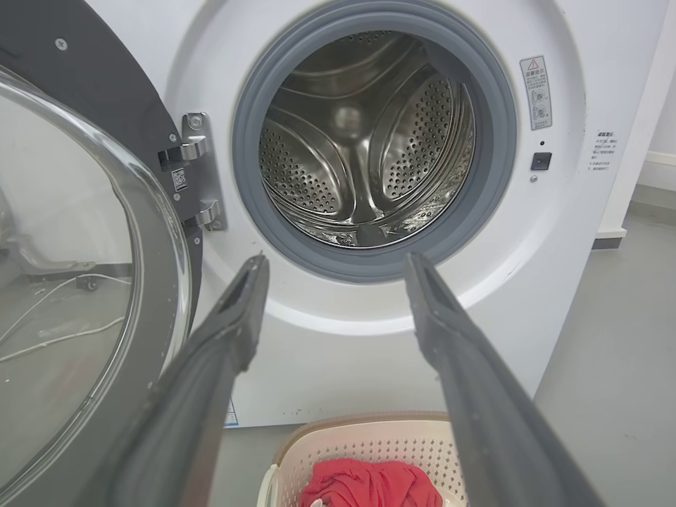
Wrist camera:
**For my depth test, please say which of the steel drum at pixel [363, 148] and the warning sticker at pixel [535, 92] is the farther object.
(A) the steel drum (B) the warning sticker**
(A) the steel drum

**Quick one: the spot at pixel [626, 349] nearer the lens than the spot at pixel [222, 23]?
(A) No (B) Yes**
(A) No

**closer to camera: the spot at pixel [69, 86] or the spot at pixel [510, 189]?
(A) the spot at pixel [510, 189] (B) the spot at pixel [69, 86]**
(B) the spot at pixel [69, 86]

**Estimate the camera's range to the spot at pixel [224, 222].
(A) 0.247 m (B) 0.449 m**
(B) 0.449 m

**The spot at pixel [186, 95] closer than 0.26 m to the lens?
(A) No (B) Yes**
(A) No

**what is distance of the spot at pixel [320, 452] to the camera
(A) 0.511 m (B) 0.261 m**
(A) 0.511 m

